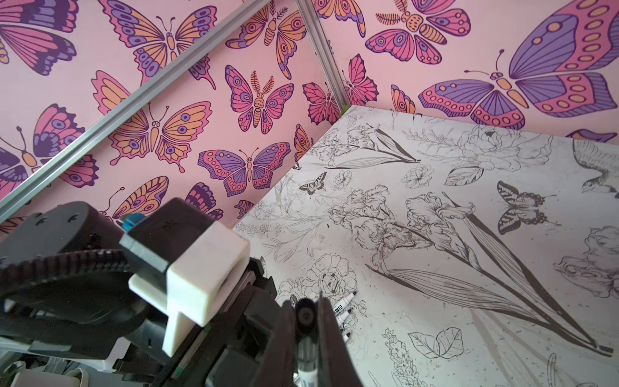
<question>Estimate how far from the lens the spot at pixel column 109, row 34 is. [centimeters] Write numbers in words.</question>
<answer>forty-six centimetres</answer>
<question>does the spot at pixel column 416, row 373 sit closer to the lens than the spot at pixel column 369, row 41 does
True or false?</question>
<answer>true</answer>
<question>What is the depth value of the spot at pixel column 81, row 302 in centimeters? Write numbers in words.</question>
<answer>thirteen centimetres</answer>
<question>Taking depth into account, what's the distance between the spot at pixel column 81, row 302 and the spot at pixel column 369, row 41 in centimeters? Write numbers in words.</question>
<answer>sixty-seven centimetres</answer>
<question>Which has the larger depth value, the spot at pixel column 313, row 35 or the spot at pixel column 198, row 285?</question>
<answer>the spot at pixel column 313, row 35</answer>
<question>Using depth, how far is the spot at pixel column 109, row 34 from the spot at pixel column 416, row 373 in centimeters? Write numbers in words.</question>
<answer>seventy-nine centimetres</answer>
<question>Find the distance between the spot at pixel column 152, row 292 and the camera. [centimeters] Write numbers in words.</question>
<answer>ten centimetres</answer>
